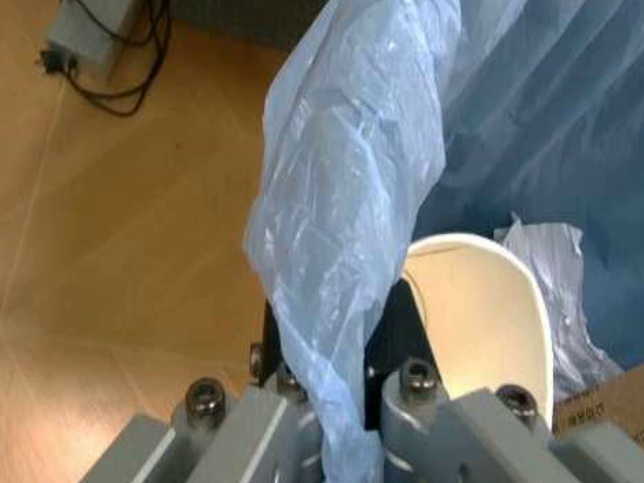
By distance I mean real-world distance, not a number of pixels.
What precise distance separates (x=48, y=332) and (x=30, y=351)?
3.8 cm

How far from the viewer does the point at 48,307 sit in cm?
80.1

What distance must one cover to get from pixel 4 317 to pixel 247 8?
2.294ft

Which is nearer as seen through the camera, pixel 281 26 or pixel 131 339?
pixel 131 339

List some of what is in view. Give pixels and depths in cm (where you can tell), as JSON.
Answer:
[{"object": "paper cup", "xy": [478, 317], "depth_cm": 16.8}, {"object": "light-blue bag", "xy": [366, 138]}]

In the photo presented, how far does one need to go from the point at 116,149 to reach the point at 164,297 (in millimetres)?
271

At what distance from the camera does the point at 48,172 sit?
34.56 inches

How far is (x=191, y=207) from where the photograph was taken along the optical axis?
36.62 inches

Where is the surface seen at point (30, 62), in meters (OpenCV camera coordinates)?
(-0.630, -0.291, 0.941)

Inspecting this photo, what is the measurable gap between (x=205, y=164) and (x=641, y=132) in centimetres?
87.5

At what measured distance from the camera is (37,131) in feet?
2.949

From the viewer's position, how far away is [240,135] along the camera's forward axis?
100.9 cm

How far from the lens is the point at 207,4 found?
1035 millimetres

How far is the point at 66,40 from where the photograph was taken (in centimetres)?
92.1

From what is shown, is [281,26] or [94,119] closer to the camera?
[94,119]

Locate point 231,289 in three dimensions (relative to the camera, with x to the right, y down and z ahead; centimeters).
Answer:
(-18.2, 7.4, 89.7)

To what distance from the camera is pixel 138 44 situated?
1.017m

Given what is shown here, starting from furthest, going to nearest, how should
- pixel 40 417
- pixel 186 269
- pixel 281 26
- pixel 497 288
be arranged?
1. pixel 281 26
2. pixel 186 269
3. pixel 40 417
4. pixel 497 288
